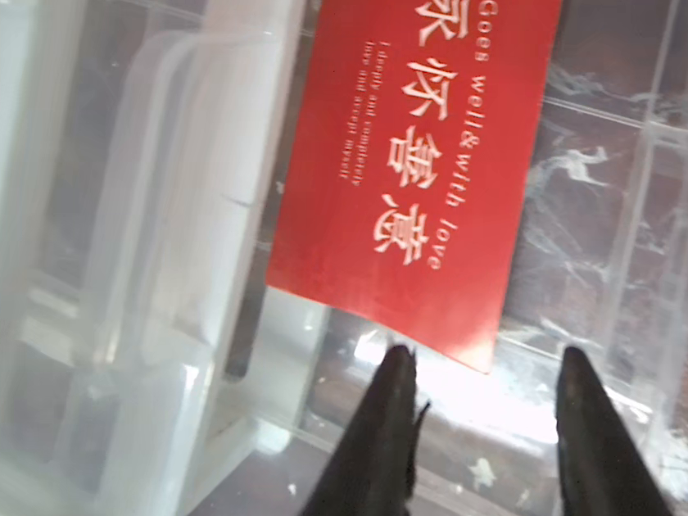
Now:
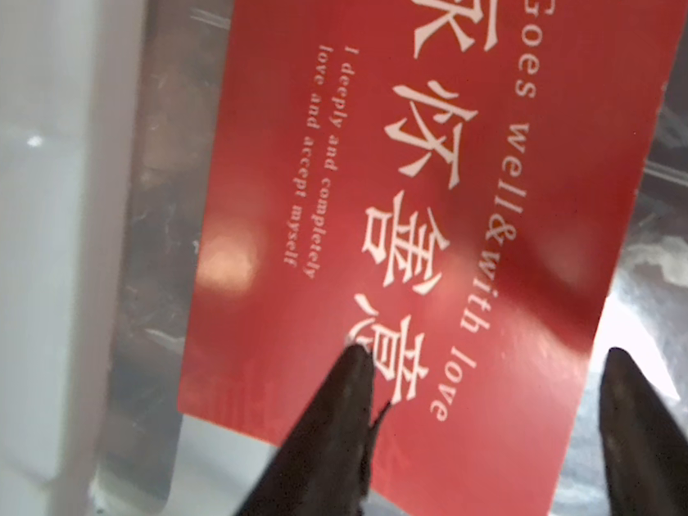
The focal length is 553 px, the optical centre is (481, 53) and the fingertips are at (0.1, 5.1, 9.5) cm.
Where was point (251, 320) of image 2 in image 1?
[317, 218]
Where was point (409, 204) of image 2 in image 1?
[416, 133]
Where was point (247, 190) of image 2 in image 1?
[320, 134]
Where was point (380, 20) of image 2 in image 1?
[401, 25]
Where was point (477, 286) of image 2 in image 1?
[456, 177]
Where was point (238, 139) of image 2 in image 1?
[316, 103]
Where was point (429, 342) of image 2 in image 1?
[428, 219]
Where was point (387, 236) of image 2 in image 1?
[403, 154]
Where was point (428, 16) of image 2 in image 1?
[428, 22]
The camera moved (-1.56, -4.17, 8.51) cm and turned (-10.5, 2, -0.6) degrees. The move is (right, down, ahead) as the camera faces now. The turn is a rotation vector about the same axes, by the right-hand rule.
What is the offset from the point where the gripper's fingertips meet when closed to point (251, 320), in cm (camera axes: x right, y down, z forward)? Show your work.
In image 1: (317, 218)
Lens distortion: small
Without the rotation = (317, 218) rotated by (10.5, -2, 0.6) degrees = (301, 112)
Shift in y = 112 − 320 = -208 px
Pixels from centre = 112 − 53 = 59 px
Depth = (focal length × move down − pixels from centre × move ahead) ÷ shift = (553 × (-4.17) − 59 × 8.51) ÷ (-208) = (-2306.01 − 502.09) ÷ (-208) = -2808.1 ÷ (-208) = 13.5 cm
Right of the camera ≈ -5.6 cm
Down from the camera ≈ 6.1 cm
Offset = (right, down, depth) − fingertips = (-5.6, 6.1, 13.5) − (0.1, 5.1, 9.5) = (-5.7, 1.0, 4.0) cm
Between the fingers? no
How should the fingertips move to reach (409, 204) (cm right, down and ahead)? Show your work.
In image 1: (416, 133)
Lens distortion: small
Without the rotation = (416, 133) rotated by (10.5, -2, 0.6) degrees = (397, 30)
Shift in y = 30 − 204 = -174 px
Pixels from centre = 30 − 53 = -23 px
Depth = (focal length × move down − pixels from centre × move ahead) ÷ shift = (553 × (-4.17) − (-23) × 8.51) ÷ (-174) = (-2306.01 − (-195.73)) ÷ (-174) = -2110.28 ÷ (-174) = 12.1 cm
Right of the camera ≈ -1.6 cm
Down from the camera ≈ 3.1 cm
Offset = (right, down, depth) − fingertips = (-1.6, 3.1, 12.1) − (0.1, 5.1, 9.5) = (-1.7, -2.0, 2.6) cm
Between the fingers? no
